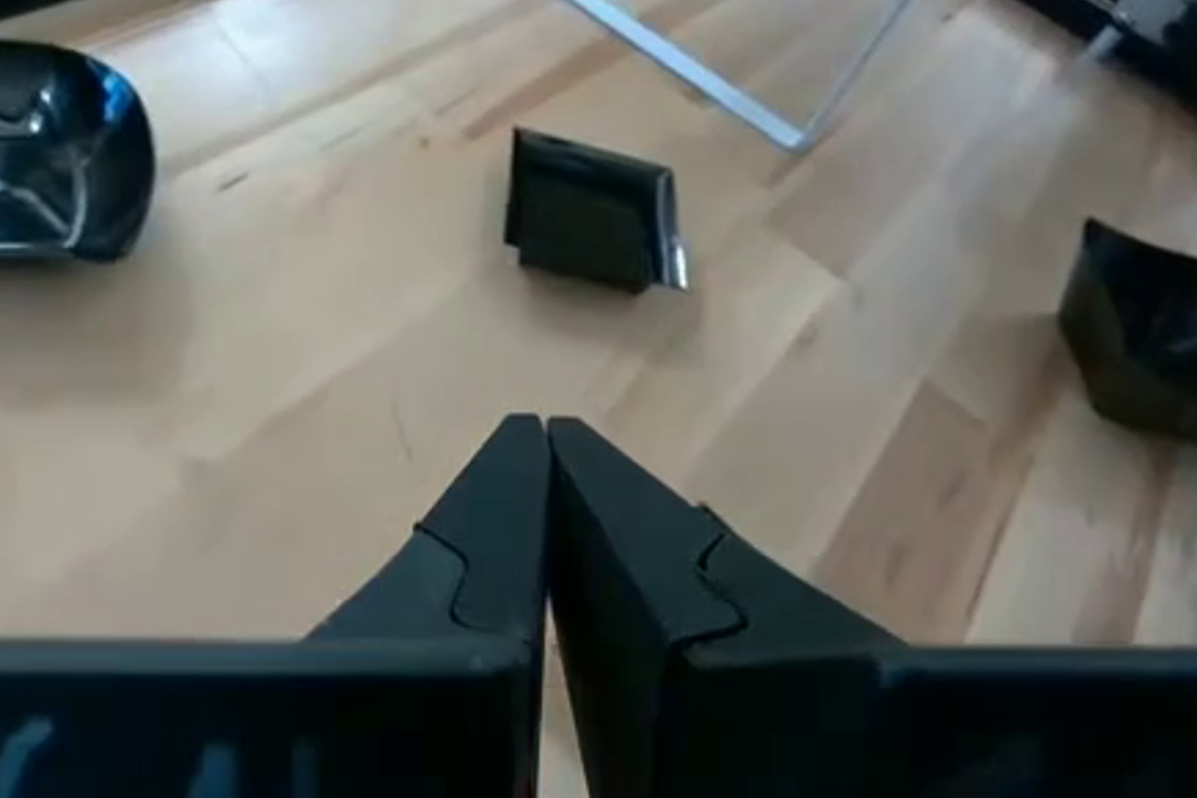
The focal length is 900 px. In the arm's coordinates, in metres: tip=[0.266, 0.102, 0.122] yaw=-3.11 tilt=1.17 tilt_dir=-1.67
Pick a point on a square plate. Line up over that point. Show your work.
Square plate: pixel (592, 210)
Going straight down, the gripper lands at: (365, 782)
Gap right in the image ≈ 0.062 m
Gap up in the image ≈ 0.189 m
Image right, in the arm's axes = (cos(yaw), sin(yaw)) = (cos(-3.11), sin(-3.11)) = (-1.000, -0.032)
Image up, in the arm's axes = (-sin(yaw), cos(yaw)) = (0.032, -1.000)
Move = gap right · image right + gap up · image up = 0.062 · (-1.000, -0.032) + 0.189 · (0.032, -1.000) = (-0.056, -0.191) m
New position = tip + move = (0.266, 0.102) + (-0.056, -0.191) = (0.210, -0.089) m
Distance to move = √((-0.056)² + (-0.191)²) = 0.199 m
Lined up already (within 0.02 m)? 0.199 ≥ 0.02, so no
